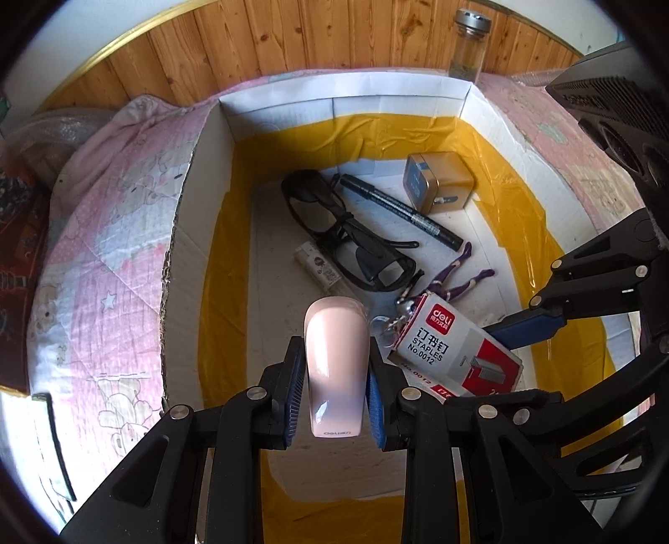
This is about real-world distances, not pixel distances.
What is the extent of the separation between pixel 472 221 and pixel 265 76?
460 millimetres

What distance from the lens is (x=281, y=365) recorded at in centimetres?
9.7

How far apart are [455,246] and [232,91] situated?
481 millimetres

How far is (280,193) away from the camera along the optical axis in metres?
0.248

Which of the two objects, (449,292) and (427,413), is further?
(449,292)

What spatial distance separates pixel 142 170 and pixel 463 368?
470 millimetres

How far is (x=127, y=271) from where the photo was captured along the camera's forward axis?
235 mm

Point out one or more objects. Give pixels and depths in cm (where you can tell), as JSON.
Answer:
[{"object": "gold tin", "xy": [439, 182], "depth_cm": 19.9}, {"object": "pink quilt", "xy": [105, 251]}, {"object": "glass jar", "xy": [468, 46]}, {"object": "black marker", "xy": [402, 209], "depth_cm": 22.8}, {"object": "cardboard box", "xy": [343, 90], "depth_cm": 16.5}, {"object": "pale pink stapler", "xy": [337, 364], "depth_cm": 8.8}]

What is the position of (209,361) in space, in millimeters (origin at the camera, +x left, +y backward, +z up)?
(59, -111, -40)

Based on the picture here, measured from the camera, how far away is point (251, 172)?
8.89 inches

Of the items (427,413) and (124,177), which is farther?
(124,177)

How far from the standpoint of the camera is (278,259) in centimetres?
22.4

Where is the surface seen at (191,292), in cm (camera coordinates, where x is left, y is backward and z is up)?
(6.4, -10.7, -0.7)

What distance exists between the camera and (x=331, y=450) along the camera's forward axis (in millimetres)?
163

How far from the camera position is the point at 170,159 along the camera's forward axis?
310 mm

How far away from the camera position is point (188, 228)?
0.369 feet

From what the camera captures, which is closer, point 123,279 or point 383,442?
point 383,442

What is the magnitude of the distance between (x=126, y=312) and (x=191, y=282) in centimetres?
19.2
